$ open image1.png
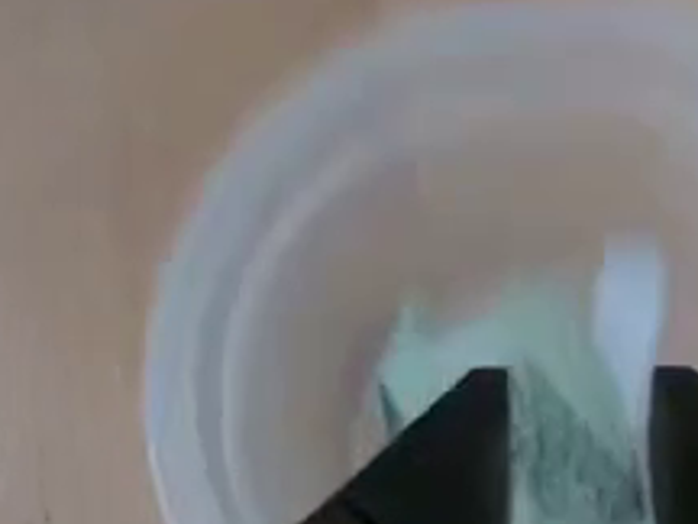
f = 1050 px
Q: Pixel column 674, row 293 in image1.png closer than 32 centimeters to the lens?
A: yes
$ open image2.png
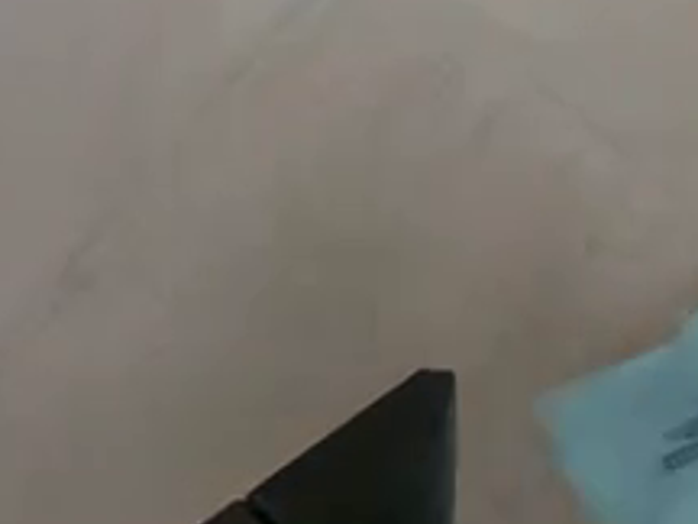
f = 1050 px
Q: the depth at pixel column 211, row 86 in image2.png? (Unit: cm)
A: Along the camera's viewing axis, pixel column 211, row 86 in image2.png is 13.2 centimeters out.
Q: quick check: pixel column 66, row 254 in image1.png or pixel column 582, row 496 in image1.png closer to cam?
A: Of pixel column 582, row 496 in image1.png and pixel column 66, row 254 in image1.png, the one nearer the lens is pixel column 582, row 496 in image1.png.
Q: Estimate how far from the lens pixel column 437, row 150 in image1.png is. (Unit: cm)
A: Along the camera's viewing axis, pixel column 437, row 150 in image1.png is 16.3 centimeters out.
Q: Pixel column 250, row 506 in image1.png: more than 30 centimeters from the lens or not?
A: no
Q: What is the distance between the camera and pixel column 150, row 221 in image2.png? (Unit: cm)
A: Judging by eye, pixel column 150, row 221 in image2.png is 13.0 centimeters from the camera.
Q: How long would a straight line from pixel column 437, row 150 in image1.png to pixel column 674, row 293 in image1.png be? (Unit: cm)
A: The estimated distance from pixel column 674, row 293 in image1.png to pixel column 437, row 150 in image1.png is 5.4 centimeters.
